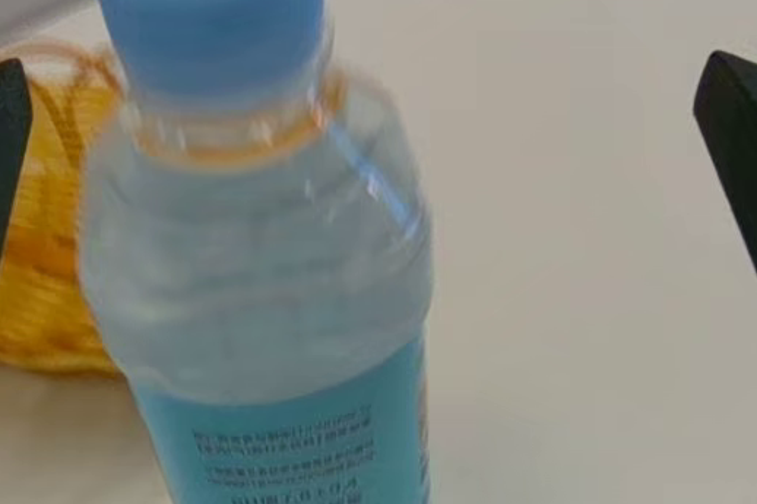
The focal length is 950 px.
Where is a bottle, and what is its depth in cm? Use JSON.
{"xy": [253, 211], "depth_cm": 13.9}
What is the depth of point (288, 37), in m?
0.128
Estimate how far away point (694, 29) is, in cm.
39.9
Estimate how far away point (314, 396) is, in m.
0.155
